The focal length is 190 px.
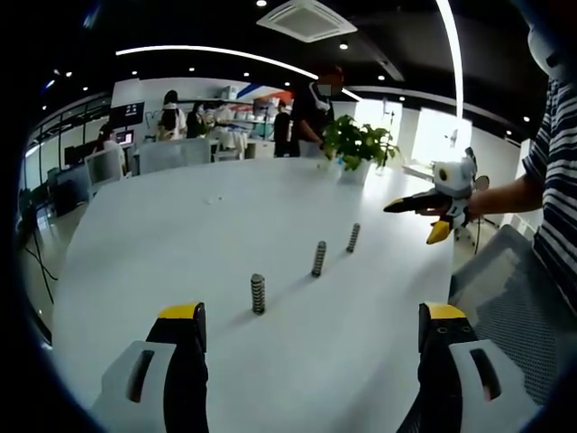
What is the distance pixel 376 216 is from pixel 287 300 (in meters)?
0.407

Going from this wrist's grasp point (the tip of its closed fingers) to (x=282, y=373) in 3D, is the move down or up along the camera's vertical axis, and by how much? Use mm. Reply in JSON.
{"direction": "down", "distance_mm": 89}

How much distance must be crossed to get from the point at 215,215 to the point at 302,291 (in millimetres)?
295

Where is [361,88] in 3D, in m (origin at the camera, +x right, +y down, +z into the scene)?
(1.342, -3.117, 3.512)

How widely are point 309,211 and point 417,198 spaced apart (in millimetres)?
282

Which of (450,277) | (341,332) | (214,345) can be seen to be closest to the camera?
(214,345)

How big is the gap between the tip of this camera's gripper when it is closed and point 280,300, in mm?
129

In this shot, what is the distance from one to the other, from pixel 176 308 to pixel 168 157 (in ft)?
3.678

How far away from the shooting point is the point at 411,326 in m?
0.202

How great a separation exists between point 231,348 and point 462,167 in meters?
0.447

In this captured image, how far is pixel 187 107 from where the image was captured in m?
3.370

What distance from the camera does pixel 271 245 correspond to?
345 mm

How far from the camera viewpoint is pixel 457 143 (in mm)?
2630

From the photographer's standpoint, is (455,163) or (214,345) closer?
(214,345)

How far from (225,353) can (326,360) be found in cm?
10.6

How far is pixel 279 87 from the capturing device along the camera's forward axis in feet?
13.773

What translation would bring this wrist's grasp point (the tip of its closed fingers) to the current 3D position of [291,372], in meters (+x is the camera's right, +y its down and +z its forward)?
(-0.015, 0.089, 0.030)

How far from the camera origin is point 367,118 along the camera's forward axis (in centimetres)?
405.1

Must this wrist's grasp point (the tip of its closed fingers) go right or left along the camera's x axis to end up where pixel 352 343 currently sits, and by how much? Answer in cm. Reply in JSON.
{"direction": "right", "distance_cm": 5.2}

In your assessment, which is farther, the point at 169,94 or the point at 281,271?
the point at 169,94

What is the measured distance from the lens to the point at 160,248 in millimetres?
275

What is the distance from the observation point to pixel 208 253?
0.296 meters

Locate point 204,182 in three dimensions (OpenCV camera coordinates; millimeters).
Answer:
(-389, -155, 662)

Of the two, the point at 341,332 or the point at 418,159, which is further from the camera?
the point at 418,159

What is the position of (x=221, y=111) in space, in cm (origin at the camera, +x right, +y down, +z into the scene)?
(-172.2, -232.0, 323.0)

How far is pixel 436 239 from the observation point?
0.252 meters

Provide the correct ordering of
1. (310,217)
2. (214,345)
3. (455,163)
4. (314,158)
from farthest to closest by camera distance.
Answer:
(314,158), (310,217), (455,163), (214,345)
